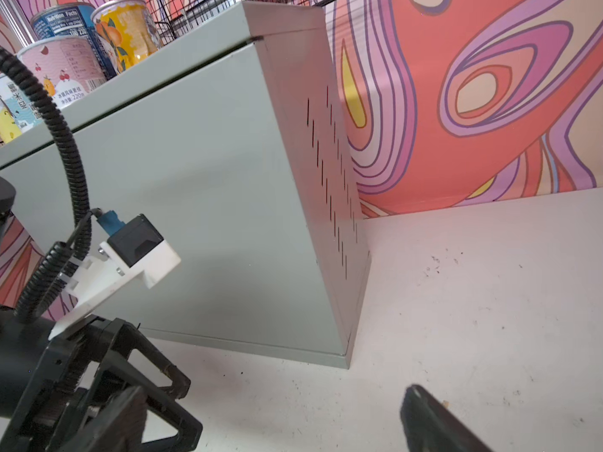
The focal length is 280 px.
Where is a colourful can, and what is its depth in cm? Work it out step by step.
Position in the image: (124, 23)
Opposite edges: (102, 43), (152, 18)
Apparent size = √((152 - 102)² + (43 - 18)²) = 56 px
Actual size ≈ 6.3 cm
Distance = focal length × actual size / apparent size = 280 × 6.3 / 56 = 31.5 cm
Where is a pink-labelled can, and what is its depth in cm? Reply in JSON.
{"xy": [59, 58], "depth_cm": 30.7}
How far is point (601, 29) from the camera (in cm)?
40.4
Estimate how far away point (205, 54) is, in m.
0.215
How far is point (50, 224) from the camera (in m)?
0.458
